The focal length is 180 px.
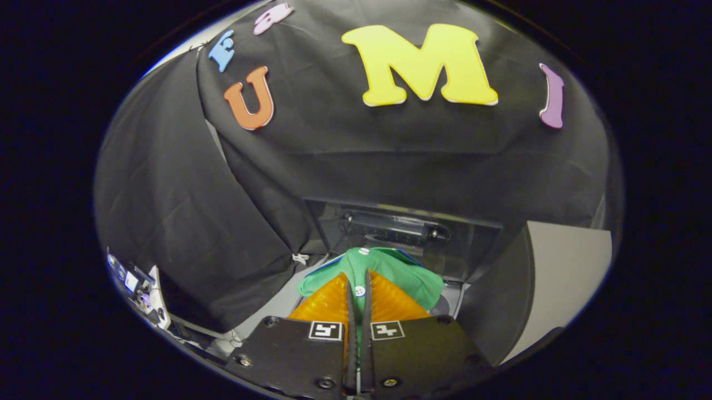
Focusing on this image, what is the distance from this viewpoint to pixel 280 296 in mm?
930

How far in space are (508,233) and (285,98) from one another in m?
1.071

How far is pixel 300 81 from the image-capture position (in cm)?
40.8

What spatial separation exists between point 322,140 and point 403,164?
288mm

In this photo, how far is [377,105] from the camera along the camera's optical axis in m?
0.423

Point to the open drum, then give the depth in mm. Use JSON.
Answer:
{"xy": [445, 305], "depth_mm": 296}

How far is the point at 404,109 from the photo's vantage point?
0.412 m

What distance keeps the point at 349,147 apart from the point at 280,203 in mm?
636

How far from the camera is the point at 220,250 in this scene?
787 millimetres

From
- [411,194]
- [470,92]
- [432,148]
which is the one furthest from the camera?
[411,194]

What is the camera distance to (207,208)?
2.282 feet

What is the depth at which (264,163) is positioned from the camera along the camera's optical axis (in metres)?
0.741

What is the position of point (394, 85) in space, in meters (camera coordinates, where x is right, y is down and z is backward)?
(0.085, -0.346, -0.361)

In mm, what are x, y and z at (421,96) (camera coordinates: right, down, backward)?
(155, -313, -365)

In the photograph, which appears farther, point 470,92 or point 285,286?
point 285,286

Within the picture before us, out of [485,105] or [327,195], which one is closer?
[485,105]

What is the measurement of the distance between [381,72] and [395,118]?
16.2 centimetres

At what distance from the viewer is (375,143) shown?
52.1cm
